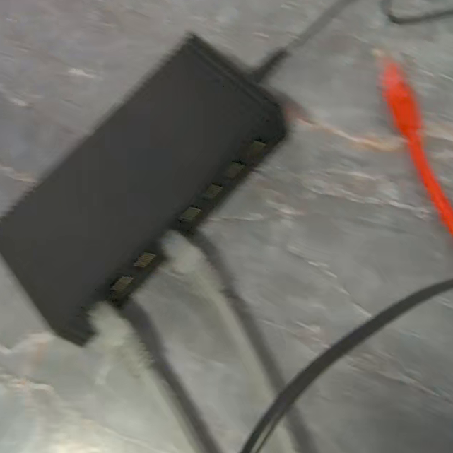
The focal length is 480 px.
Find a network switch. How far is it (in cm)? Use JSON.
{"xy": [133, 190], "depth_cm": 21.9}
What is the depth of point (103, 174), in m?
0.23
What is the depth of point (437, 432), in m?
0.18
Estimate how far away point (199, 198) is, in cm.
21.7
